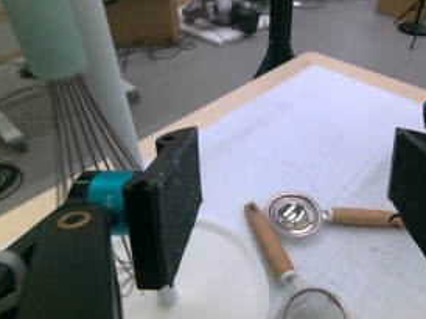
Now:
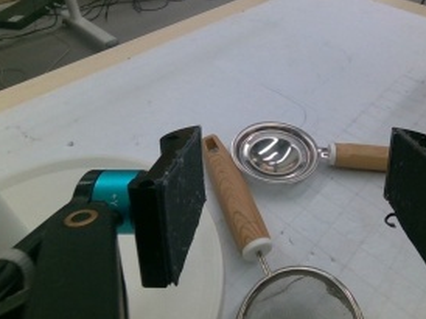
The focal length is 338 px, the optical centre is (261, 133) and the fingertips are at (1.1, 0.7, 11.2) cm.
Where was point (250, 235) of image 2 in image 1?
[283, 269]
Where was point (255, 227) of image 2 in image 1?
[286, 264]
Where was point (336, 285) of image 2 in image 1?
[334, 297]
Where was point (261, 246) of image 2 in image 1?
[290, 275]
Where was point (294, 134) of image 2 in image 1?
[305, 200]
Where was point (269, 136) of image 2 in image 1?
[289, 202]
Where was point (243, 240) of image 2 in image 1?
[279, 272]
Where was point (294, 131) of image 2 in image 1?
[305, 198]
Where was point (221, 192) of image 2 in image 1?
[263, 242]
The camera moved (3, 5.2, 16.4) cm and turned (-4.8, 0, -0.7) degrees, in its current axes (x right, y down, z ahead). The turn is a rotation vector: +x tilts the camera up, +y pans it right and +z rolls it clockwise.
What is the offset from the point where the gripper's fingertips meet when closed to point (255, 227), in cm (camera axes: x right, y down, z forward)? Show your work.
Same point in image 1: (286, 264)
Lens distortion: small
With the camera's turn undone = (286, 264) rotated by (4.8, 0, 0.7) degrees = (284, 233)
Parallax in x = 284 - 255 = 29 px
Pixels from centre = 284 - 261 = 23 px
Depth = (focal length · move right - pixels from centre · move ahead) / parallax = (338 · 3 - 23 · 16.4) / 29 = (1014 - 377.2) / 29 = 636.8 / 29 = 22.0 cm
Right of the camera = (x - centre x) · depth / focal length = (255 - 261) · 22.0 / 338 = -0.4 cm
Down from the camera = (y - centre y) · depth / focal length = (227 - 133) · 22.0 / 338 = 6.1 cm
From the fingertips = (right, down, depth) - fingertips = (-0.4, 6.1, 22.0) - (1.1, 0.7, 11.2) = (-1.5, 5.4, 10.8) cm
Between the fingers? no
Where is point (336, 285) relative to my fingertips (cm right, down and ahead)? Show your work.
Same point in image 1: (334, 297)
Lens distortion: small
With the camera's turn undone = (334, 297) rotated by (4.8, 0, 0.7) degrees = (330, 264)
Parallax in y = 264 - 285 = -21 px
Pixels from centre = 264 - 133 = 131 px
Depth = (focal length · move down - pixels from centre · move ahead) / parallax = (338 · 5.2 - 131 · 16.4) / (-21) = (1757.6 - 2148.4) / (-21) = -390.8 / (-21) = 18.6 cm
Right of the camera = (x - centre x) · depth / focal length = (336 - 261) · 18.6 / 338 = 4.1 cm
Down from the camera = (y - centre y) · depth / focal length = (285 - 133) · 18.6 / 338 = 8.4 cm
From the fingertips = (right, down, depth) - fingertips = (4.1, 8.4, 18.6) - (1.1, 0.7, 11.2) = (3.0, 7.7, 7.4) cm
Between the fingers? no
